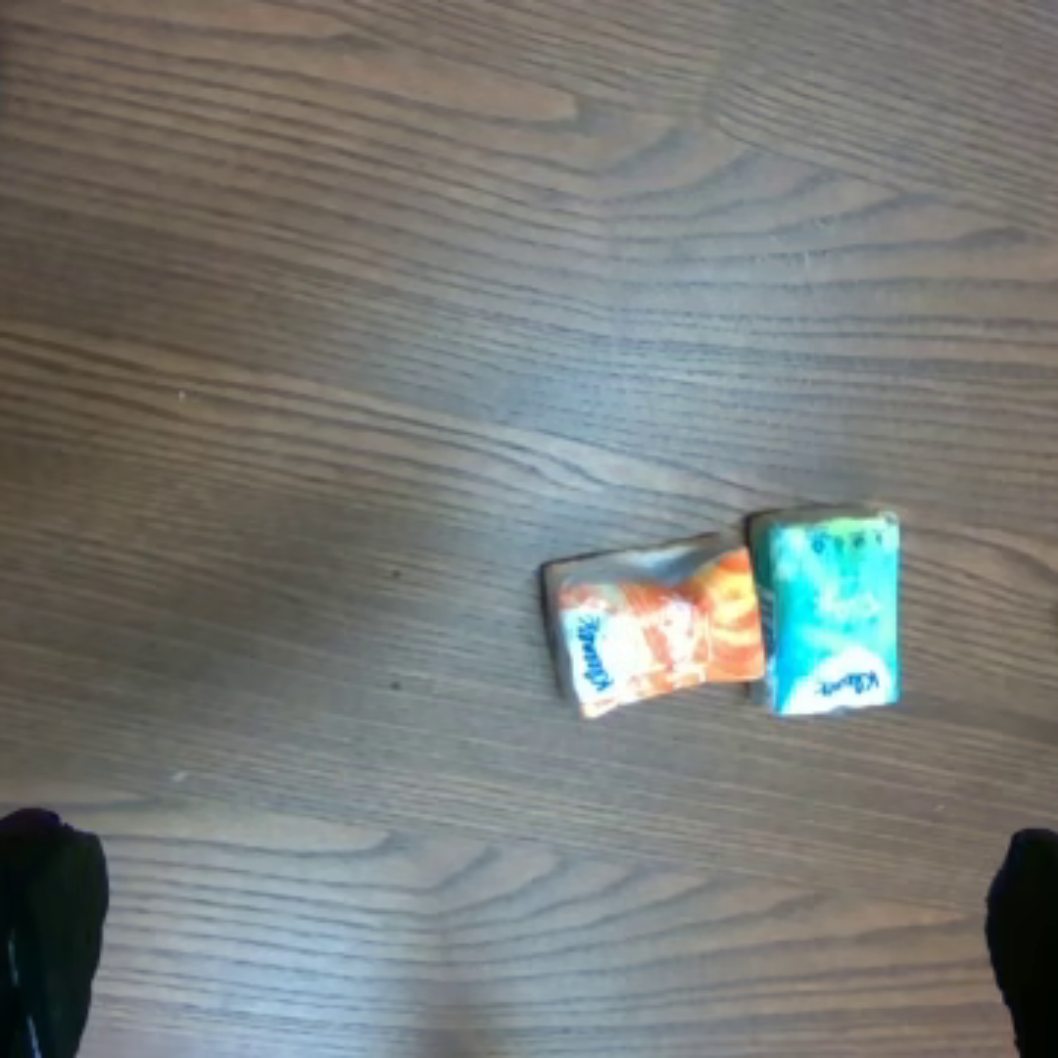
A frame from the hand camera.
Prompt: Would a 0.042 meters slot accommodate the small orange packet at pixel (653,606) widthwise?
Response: no

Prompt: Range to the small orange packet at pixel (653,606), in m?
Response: 0.341

